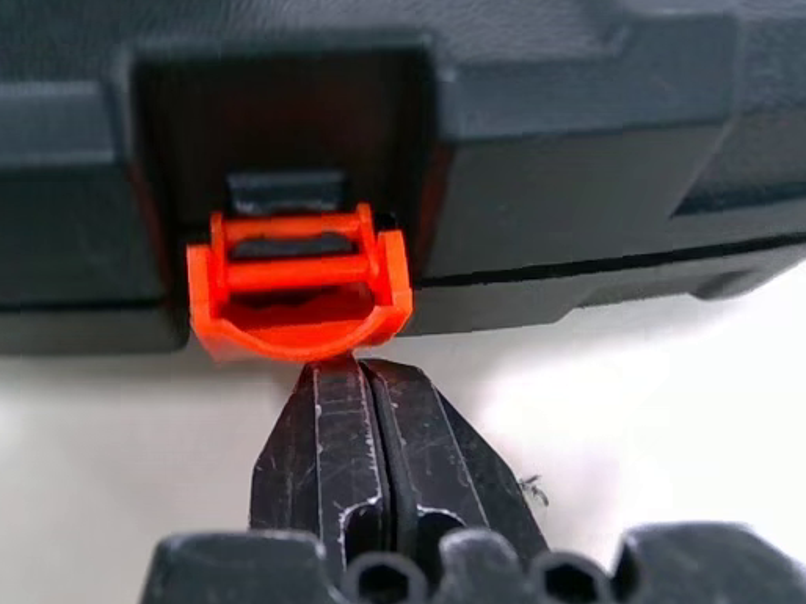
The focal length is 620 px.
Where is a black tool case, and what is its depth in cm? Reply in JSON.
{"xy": [574, 145], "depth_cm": 6.5}
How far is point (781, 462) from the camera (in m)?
0.108
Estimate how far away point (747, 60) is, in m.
0.062
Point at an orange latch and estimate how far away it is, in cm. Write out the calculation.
Location: (278, 294)
Opposite edges: (191, 292), (408, 278)
Span in the image = sqrt((408 - 191)^2 + (292 - 278)^2) = 217 px
True span: about 2.5 cm
Distance from the camera = focal length * true span / span in the image = 620 * 2.5 / 217 = 7.1 cm
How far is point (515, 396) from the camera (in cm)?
11.1
